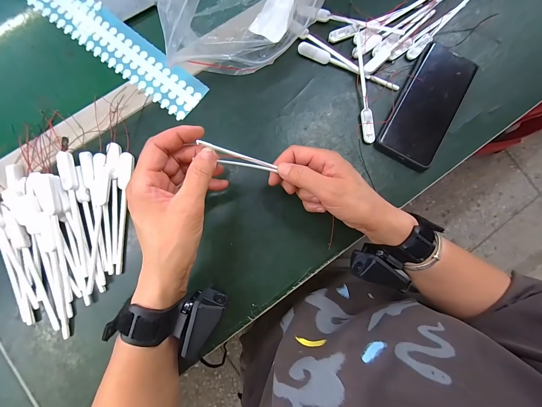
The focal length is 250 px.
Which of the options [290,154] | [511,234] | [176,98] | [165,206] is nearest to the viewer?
[165,206]

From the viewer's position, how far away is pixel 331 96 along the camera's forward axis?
33.5 centimetres

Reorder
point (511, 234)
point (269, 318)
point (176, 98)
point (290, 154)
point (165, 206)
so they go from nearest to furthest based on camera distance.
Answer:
point (165, 206), point (290, 154), point (176, 98), point (269, 318), point (511, 234)

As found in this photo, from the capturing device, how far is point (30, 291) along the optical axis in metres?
0.287

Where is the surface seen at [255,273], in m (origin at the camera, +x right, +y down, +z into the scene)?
(-0.019, 0.086, 0.308)

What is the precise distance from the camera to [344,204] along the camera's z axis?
240mm

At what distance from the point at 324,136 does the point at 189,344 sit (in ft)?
0.931

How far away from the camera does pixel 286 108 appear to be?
1.090ft

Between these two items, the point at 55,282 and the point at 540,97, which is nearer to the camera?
the point at 55,282

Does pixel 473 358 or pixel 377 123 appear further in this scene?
pixel 377 123

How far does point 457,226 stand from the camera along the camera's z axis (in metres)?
1.070

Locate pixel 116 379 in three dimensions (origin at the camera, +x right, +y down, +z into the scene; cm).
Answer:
(-13.6, 15.4, 21.8)

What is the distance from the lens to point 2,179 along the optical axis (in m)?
0.292

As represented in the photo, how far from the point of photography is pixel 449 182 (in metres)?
1.081

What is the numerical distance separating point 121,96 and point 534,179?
1565 mm

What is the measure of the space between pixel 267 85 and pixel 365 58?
0.136 m

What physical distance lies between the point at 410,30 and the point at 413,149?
170 millimetres

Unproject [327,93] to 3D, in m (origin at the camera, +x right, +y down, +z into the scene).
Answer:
(0.076, -0.148, 0.335)

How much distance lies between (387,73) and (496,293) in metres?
0.300

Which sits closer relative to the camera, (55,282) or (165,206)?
(165,206)

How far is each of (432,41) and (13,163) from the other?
0.558m

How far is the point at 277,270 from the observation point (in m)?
0.307

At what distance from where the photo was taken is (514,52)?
13.46 inches
